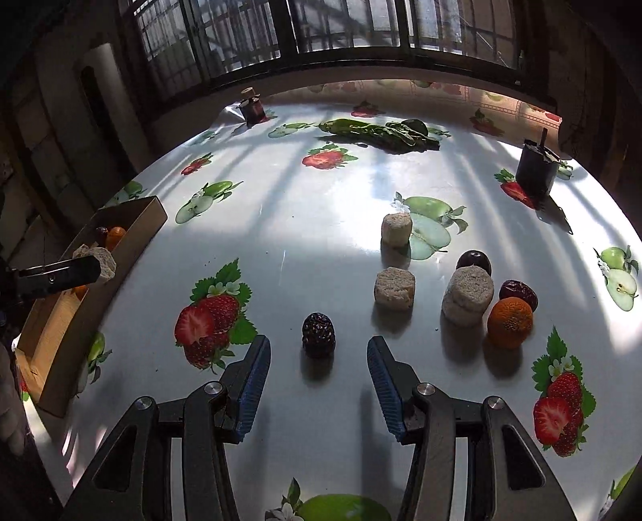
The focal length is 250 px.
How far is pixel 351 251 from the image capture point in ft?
0.625

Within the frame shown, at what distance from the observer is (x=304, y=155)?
1.055 feet

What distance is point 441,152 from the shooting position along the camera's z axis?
11.31 inches

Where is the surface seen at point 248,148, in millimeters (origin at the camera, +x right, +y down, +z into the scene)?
(-126, -234, 392)

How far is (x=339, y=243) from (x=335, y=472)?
0.163m

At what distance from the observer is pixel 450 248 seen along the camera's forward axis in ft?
0.584

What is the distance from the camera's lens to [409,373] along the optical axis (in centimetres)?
8.2

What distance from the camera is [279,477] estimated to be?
0.323ft

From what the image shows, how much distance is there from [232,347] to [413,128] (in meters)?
0.375

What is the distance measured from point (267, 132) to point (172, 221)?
0.955ft

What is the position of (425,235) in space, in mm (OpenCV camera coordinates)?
(91, -34, 190)

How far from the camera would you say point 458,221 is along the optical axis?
196 millimetres

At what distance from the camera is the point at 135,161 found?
133.1 cm

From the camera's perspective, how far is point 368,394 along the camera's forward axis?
12.3 centimetres

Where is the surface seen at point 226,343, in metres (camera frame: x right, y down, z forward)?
(-0.062, 0.046, 0.156)

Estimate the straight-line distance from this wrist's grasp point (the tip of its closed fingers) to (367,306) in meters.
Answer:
0.047

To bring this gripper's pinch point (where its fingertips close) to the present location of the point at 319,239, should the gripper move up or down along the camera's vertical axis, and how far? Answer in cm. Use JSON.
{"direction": "up", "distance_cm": 6.8}

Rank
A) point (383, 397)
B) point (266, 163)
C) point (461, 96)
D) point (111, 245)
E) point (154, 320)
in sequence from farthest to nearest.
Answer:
1. point (461, 96)
2. point (266, 163)
3. point (111, 245)
4. point (154, 320)
5. point (383, 397)

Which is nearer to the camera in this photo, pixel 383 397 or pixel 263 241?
pixel 383 397

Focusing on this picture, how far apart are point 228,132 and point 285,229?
48.6 centimetres

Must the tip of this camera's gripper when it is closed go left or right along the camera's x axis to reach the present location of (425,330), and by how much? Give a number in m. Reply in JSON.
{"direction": "right", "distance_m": 0.066}

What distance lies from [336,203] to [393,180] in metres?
0.077

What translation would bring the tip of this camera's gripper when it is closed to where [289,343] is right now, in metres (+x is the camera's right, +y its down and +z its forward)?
(-0.019, 0.006, 0.021)

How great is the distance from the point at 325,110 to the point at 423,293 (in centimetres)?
52.7

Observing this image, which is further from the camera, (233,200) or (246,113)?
(246,113)

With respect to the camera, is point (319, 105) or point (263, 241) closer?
point (263, 241)

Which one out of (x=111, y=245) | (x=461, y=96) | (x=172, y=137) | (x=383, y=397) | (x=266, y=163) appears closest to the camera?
(x=383, y=397)
